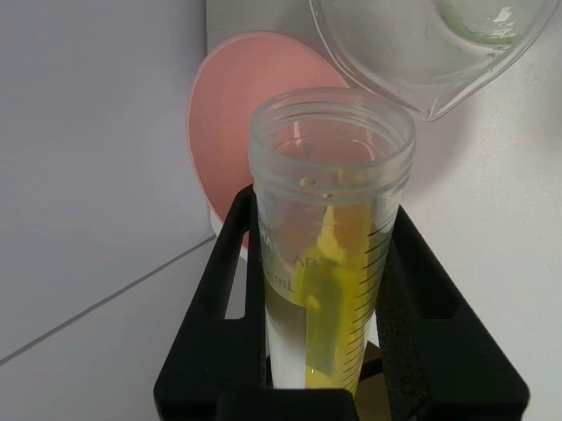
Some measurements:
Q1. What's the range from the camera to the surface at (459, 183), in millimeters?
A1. roughly 252 millimeters

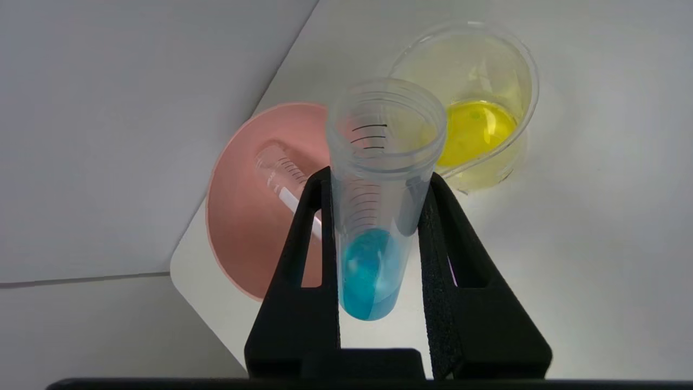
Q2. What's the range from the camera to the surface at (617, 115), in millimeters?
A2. roughly 248 millimeters

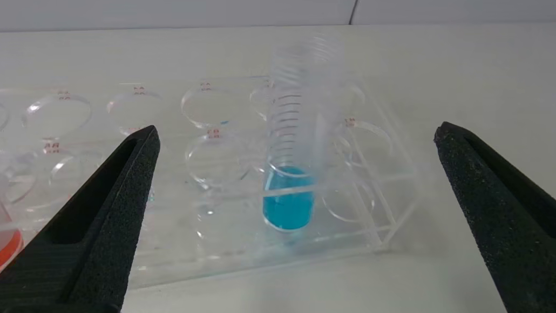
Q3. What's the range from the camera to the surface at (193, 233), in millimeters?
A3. roughly 212 millimeters

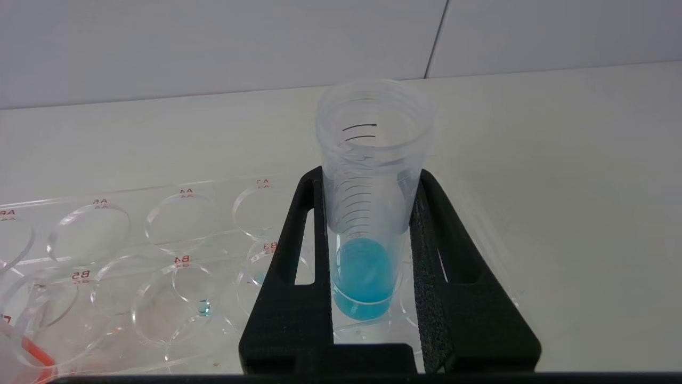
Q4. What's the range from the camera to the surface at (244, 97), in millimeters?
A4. roughly 325 millimeters

